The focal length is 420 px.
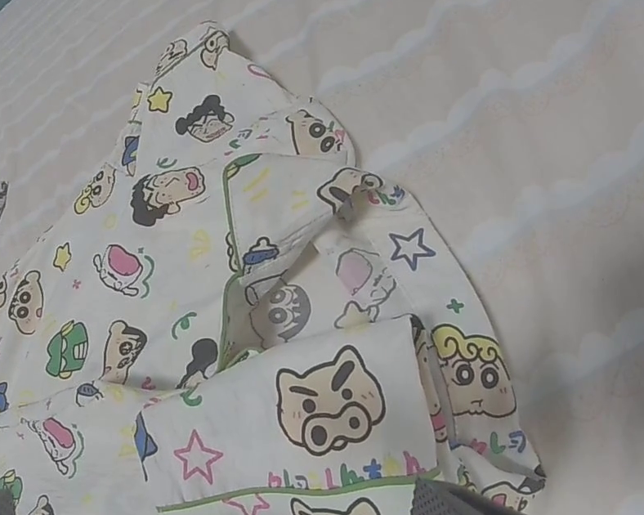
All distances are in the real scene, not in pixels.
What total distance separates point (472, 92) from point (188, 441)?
261 millimetres

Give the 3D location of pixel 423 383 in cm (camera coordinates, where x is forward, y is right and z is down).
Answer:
(16.6, 4.1, 4.9)

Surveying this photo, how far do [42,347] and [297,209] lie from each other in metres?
0.25

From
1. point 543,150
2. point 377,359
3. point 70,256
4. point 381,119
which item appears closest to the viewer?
point 377,359

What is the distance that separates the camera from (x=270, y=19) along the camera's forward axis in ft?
1.20

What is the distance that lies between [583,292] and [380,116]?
0.16 meters

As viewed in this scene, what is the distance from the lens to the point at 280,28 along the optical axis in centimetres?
35.5

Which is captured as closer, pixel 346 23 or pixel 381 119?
pixel 381 119

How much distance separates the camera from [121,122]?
1.259 feet

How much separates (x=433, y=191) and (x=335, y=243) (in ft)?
0.22

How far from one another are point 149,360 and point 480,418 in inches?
7.87

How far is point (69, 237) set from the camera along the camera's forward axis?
1.050ft

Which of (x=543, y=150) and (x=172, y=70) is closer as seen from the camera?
(x=543, y=150)

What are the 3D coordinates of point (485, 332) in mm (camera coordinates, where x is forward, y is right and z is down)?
(200, 78, 34)

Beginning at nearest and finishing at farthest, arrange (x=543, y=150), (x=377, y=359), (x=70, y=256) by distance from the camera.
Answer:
(x=377, y=359) → (x=543, y=150) → (x=70, y=256)

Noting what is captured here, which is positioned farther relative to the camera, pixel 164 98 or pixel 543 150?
pixel 164 98

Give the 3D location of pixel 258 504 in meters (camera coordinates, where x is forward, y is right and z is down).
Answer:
(0.183, -0.025, 0.118)

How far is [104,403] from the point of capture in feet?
0.77

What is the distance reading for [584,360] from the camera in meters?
0.19

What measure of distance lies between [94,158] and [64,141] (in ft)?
0.27

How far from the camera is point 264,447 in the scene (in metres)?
0.18

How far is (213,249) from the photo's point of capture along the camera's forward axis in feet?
0.93

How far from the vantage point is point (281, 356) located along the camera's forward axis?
0.616ft
